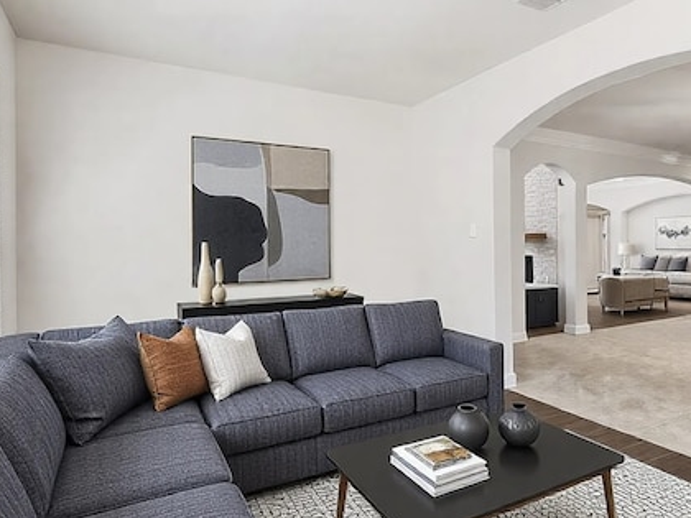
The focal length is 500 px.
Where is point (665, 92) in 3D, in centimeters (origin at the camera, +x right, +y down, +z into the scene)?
(319, -166, 459)

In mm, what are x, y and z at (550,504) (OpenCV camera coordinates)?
(964, 1148, 2273)

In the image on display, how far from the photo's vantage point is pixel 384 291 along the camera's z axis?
5214mm

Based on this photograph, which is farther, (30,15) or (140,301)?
(140,301)

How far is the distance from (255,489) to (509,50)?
3455mm

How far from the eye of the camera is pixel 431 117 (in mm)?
5005

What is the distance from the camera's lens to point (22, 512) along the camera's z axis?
136 cm

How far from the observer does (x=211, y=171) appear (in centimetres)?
449

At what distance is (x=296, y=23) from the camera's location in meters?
3.45

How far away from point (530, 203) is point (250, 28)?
5818mm

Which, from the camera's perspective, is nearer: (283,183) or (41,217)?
(41,217)

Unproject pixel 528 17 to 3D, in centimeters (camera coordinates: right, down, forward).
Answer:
(123, -162, 317)

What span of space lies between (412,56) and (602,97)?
88.4 inches

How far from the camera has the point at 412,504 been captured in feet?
5.34

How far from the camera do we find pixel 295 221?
480 cm

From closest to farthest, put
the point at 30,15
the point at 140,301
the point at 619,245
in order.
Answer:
the point at 30,15
the point at 140,301
the point at 619,245

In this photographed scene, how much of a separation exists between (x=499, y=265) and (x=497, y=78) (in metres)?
1.60

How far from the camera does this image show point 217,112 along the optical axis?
14.8ft

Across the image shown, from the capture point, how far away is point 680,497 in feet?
7.39

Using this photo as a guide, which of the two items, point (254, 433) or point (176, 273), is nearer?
point (254, 433)

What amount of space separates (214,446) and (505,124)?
3240mm

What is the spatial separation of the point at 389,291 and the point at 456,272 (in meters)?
0.83

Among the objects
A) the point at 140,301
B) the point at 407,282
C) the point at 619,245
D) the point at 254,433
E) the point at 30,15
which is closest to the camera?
the point at 254,433
